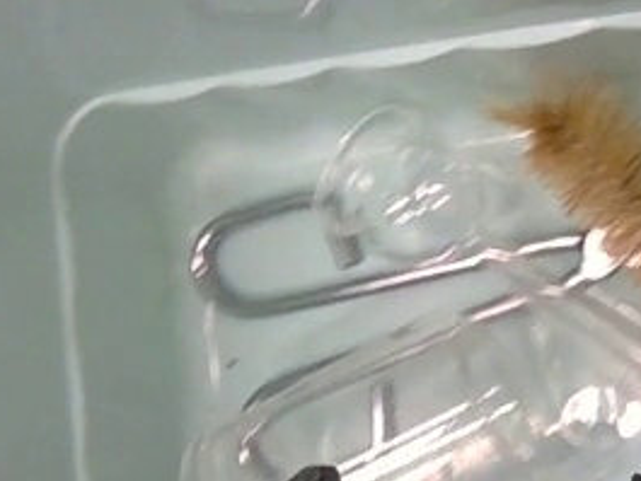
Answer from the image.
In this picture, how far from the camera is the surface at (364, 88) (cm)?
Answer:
Maybe 27 cm.
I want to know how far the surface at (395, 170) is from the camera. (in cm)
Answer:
I'd estimate 28 cm.
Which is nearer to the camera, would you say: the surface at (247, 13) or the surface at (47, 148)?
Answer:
The nearer one is the surface at (247, 13).
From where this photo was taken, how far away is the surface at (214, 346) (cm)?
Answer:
It's 31 cm away.
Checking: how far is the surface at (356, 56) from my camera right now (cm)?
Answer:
Estimated at 24 cm.
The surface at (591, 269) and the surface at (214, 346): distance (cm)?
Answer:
approx 11 cm
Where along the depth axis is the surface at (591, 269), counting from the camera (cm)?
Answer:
That's 25 cm.
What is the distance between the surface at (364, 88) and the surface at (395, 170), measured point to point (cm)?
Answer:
Straight line: 2 cm.
